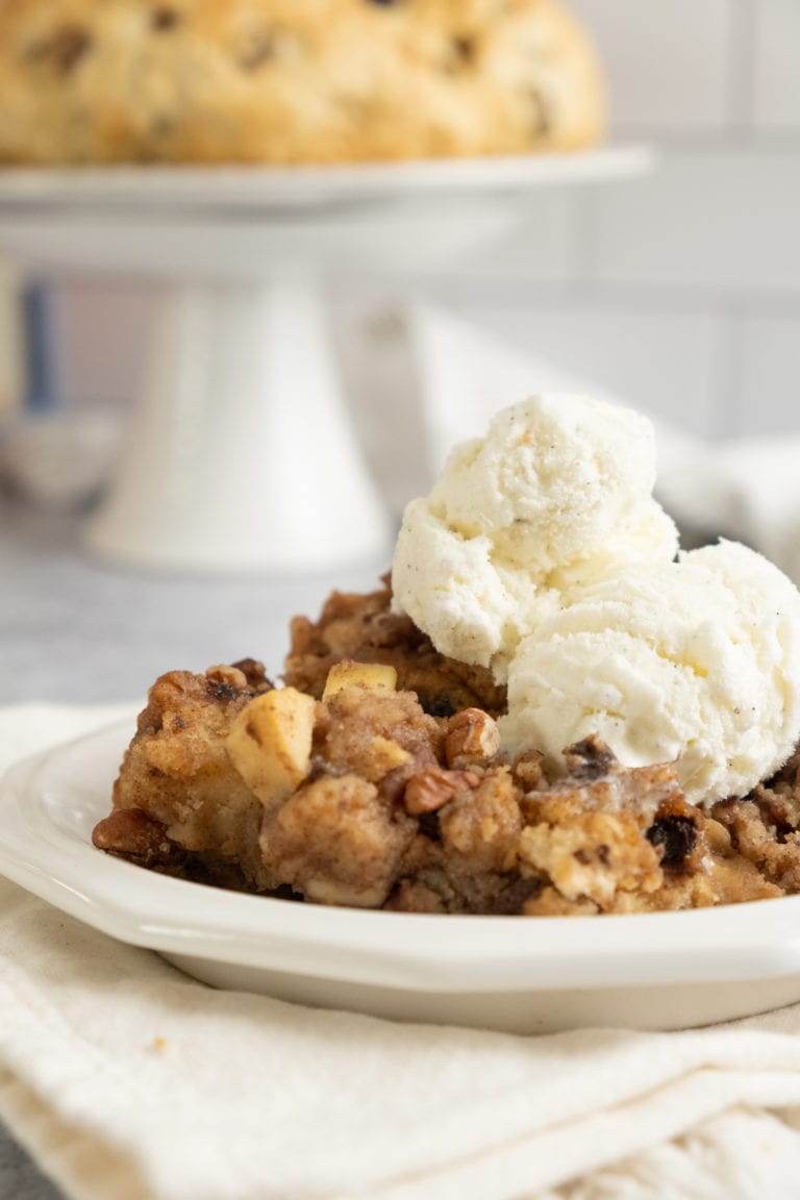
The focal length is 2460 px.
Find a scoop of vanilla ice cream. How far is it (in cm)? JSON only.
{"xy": [527, 522], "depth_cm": 49.1}
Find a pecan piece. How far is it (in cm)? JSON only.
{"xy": [435, 789], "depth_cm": 43.8}
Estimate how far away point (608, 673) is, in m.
0.463
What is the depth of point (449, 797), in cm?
43.8
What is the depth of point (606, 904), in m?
0.425
